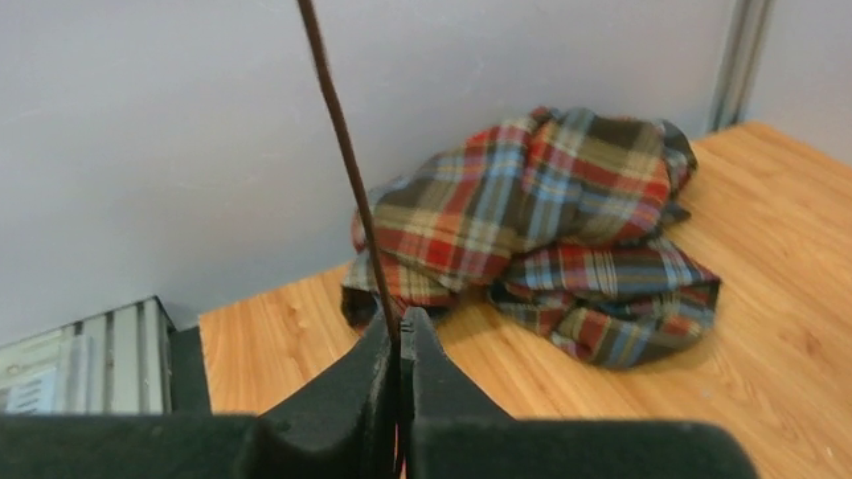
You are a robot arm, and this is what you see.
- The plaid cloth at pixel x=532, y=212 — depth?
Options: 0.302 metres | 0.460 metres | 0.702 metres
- 0.460 metres
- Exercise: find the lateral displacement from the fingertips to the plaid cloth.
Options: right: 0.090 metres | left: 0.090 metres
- right: 0.090 metres
